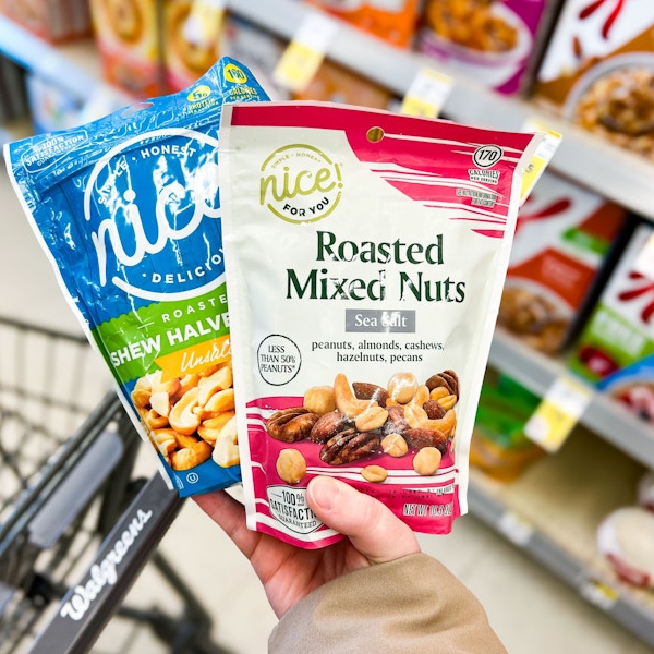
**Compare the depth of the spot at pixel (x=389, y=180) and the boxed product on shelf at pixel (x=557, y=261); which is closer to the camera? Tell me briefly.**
Should be the spot at pixel (x=389, y=180).

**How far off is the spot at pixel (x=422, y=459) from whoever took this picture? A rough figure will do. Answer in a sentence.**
I'd estimate 98cm.

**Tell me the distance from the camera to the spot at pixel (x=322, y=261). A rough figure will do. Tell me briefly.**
Roughly 96cm from the viewpoint.

